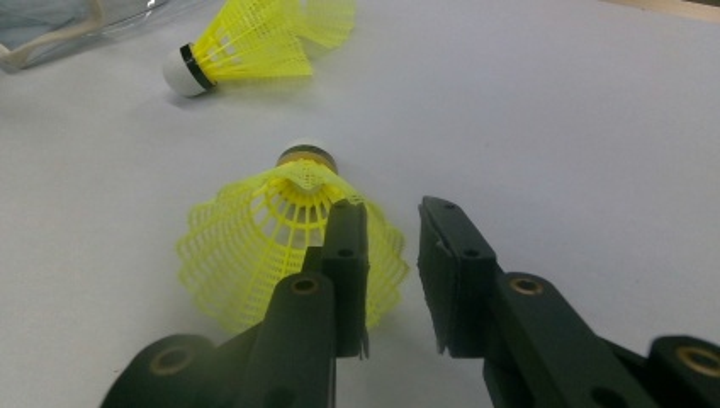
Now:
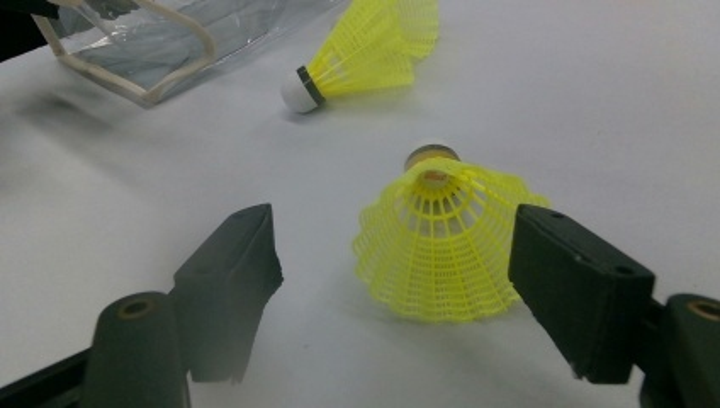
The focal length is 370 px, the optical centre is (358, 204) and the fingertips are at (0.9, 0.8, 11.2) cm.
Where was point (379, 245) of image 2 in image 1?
[220, 248]
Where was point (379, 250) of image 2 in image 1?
[219, 254]
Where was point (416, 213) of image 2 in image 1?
[278, 217]
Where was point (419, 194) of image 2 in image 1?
[286, 197]
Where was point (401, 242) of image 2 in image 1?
[252, 247]
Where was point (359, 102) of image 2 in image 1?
[253, 90]
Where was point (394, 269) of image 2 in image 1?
[235, 278]
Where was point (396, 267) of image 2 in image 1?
[238, 276]
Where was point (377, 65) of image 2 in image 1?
[269, 51]
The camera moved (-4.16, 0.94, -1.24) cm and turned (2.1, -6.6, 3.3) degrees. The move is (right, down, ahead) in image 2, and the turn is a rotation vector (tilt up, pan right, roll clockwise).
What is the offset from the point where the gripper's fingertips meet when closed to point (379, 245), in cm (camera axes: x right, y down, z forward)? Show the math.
Match in image 1: (220, 248)
Lens distortion: small
Without the rotation = (220, 248) rotated by (-2.1, 6.6, -3.3) degrees = (269, 267)
Disparity in x = 269 − 379 = -110 px
Pixels from centre = 269 − 358 = -89 px
Depth = (focal length × move right − pixels from centre × move ahead) ÷ disparity = (370 × (-4.16) − (-89) × (-1.24)) ÷ (-110) = (-1539.2 − 110.36) ÷ (-110) = -1649.56 ÷ (-110) = 15.0 cm
Right of the camera = (x − centre x) × depth ÷ focal length = (379 − 358) × 15.0 ÷ 370 = 0.9 cm
Down from the camera = (y − centre y) × depth ÷ focal length = (245 − 204) × 15.0 ÷ 370 = 1.7 cm
Offset = (right, down, depth) − fingertips = (0.9, 1.7, 15.0) − (0.9, 0.8, 11.2) = (0.0, 0.9, 3.8) cm
Between the fingers? no
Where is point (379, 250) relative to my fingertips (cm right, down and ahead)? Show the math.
Match in image 1: (219, 254)
Lens distortion: small
Without the rotation = (219, 254) rotated by (-2.1, 6.6, -3.3) degrees = (268, 272)
Disparity in x = 268 − 379 = -111 px
Pixels from centre = 268 − 358 = -90 px
Depth = (focal length × move right − pixels from centre × move ahead) ÷ disparity = (370 × (-4.16) − (-90) × (-1.24)) ÷ (-111) = (-1539.2 − 111.6) ÷ (-111) = -1650.8 ÷ (-111) = 14.9 cm
Right of the camera = (x − centre x) × depth ÷ focal length = (379 − 358) × 14.9 ÷ 370 = 0.8 cm
Down from the camera = (y − centre y) × depth ÷ focal length = (250 − 204) × 14.9 ÷ 370 = 1.9 cm
Offset = (right, down, depth) − fingertips = (0.8, 1.9, 14.9) − (0.9, 0.8, 11.2) = (-0.1, 1.1, 3.7) cm
Between the fingers? no
